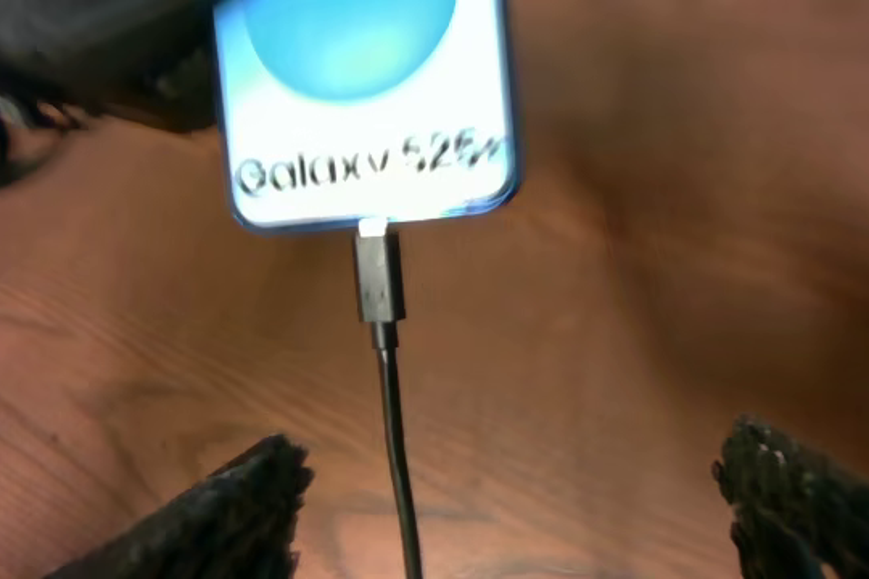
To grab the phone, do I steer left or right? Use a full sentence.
Relative to the end effector, the phone falls on the left.
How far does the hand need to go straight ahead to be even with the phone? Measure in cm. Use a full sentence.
Looking down the gripper's axis, the fingertips are behind the phone by 5.4 cm.
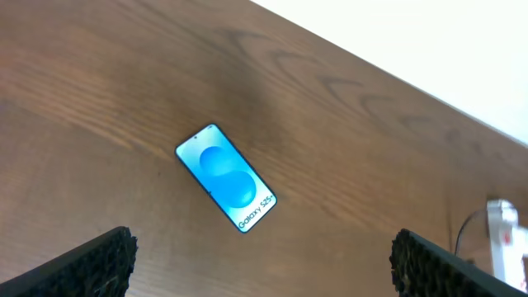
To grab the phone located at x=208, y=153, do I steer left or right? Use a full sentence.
Relative to the end effector, the phone falls on the left.
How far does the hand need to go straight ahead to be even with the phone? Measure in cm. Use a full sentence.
Looking down the gripper's axis, the fingertips are behind the phone by 27.8 cm.
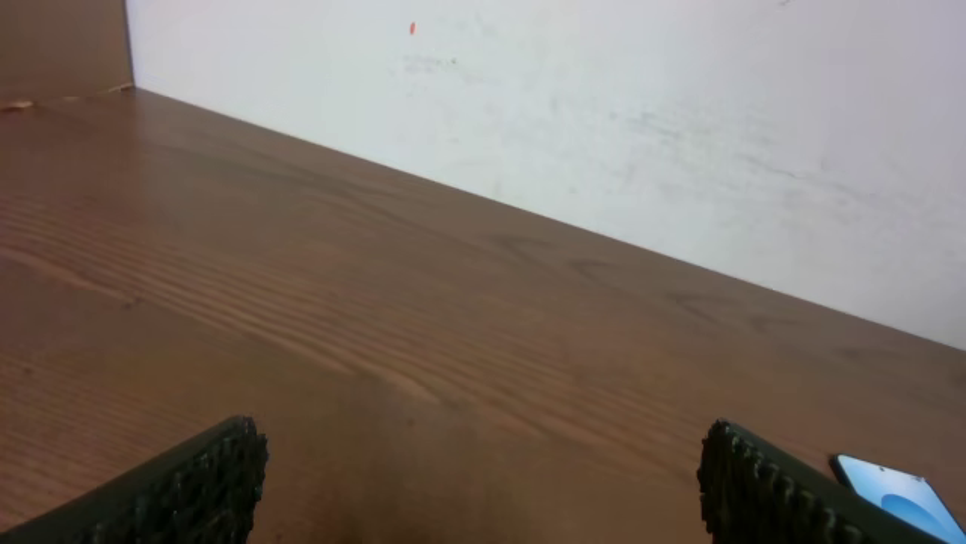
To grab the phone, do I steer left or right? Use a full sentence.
Relative to the end effector, the phone falls on the right.
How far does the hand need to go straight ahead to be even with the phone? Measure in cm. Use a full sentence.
Looking down the gripper's axis, the fingertips are behind the phone by 17.7 cm.
